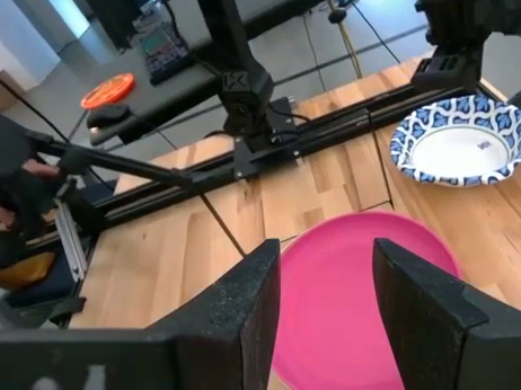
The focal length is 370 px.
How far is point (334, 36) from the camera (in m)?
2.908
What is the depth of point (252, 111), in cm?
57.0
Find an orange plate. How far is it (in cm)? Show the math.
Location: (112, 90)
Opposite edges: (81, 106), (134, 79)
Size in the image = √((134 - 81)² + (106 - 79)²) = 59 px
Real size ≈ 15.7 cm
Distance from the camera = focal length · real size / size in the image = 370 · 15.7 / 59 = 98.5 cm
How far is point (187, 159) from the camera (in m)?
0.777
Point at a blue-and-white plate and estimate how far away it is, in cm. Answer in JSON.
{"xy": [462, 141], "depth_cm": 54.9}
